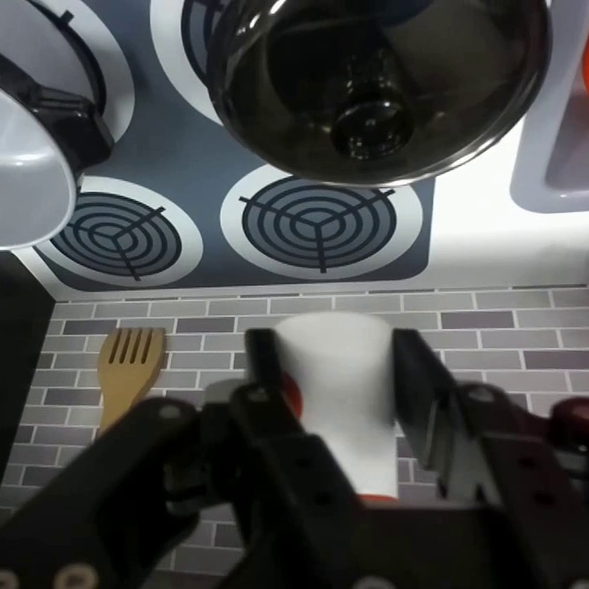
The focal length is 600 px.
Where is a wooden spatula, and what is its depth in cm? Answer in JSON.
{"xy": [132, 350], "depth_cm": 42.1}
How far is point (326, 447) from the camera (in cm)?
10.1
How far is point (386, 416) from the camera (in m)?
0.16
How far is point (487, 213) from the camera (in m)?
0.33
